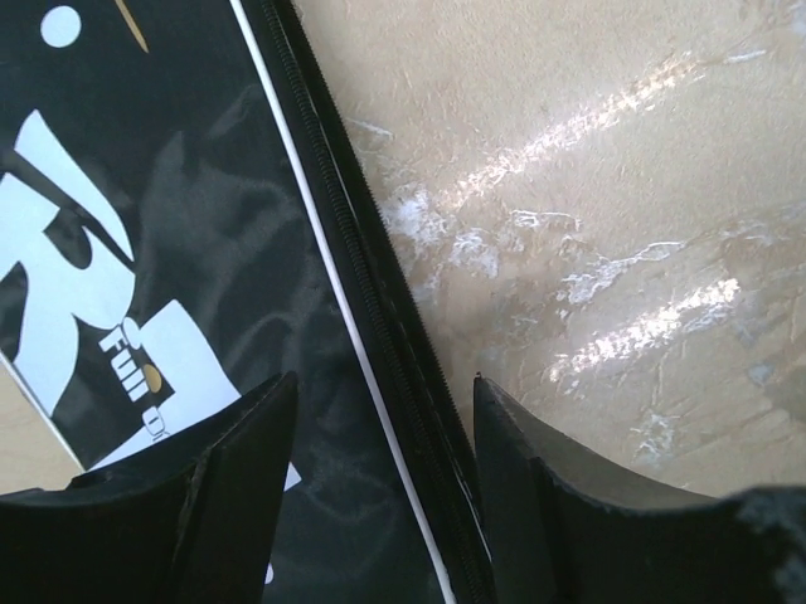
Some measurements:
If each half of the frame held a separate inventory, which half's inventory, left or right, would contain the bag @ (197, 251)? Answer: Left.
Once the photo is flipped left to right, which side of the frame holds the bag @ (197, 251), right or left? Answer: Right.
